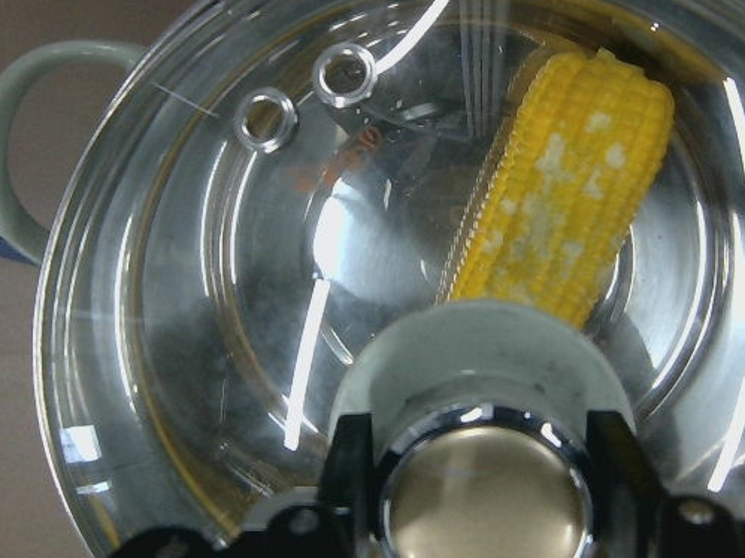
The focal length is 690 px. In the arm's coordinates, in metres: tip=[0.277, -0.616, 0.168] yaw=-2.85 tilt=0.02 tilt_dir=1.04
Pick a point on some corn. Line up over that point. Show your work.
Corn: at (588, 136)
Where the gripper would land: (478, 449)
Error right in the image ≈ 0.038 m
Error up in the image ≈ 0.069 m
Image right, in the arm's axes = (cos(yaw), sin(yaw)) = (cos(-2.85), sin(-2.85)) = (-0.958, -0.287)
Image up, in the arm's axes = (-sin(yaw), cos(yaw)) = (0.287, -0.958)
Move = error right × image right + error up × image up = 0.038 × (-0.958, -0.287) + 0.069 × (0.287, -0.958) = (-0.017, -0.077) m
New position = tip + move = (0.277, -0.616) + (-0.017, -0.077) = (0.260, -0.693) m
Length of the move = √((-0.017)² + (-0.077)²) = 0.079 m
Lined up to begin with (within 0.02 m)? 0.079 ≥ 0.02, so no
